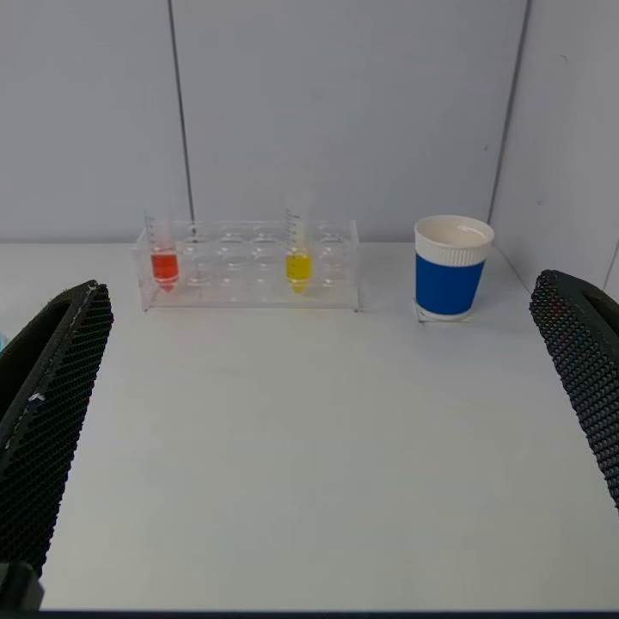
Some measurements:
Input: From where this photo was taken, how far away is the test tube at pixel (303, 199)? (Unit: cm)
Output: Around 73.5 centimetres.
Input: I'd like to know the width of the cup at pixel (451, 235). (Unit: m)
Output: About 0.063 metres across.
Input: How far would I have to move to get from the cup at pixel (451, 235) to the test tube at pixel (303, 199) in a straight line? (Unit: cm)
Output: Approximately 22.9 centimetres.
